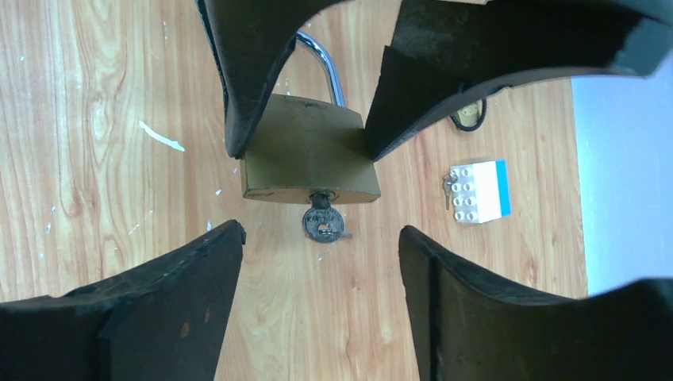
Kindly provide the distance between the square brass padlock seen at (x=309, y=159) and the small grey metal key seen at (x=322, y=223).
[A] 6 centimeters [B] 3 centimeters
B
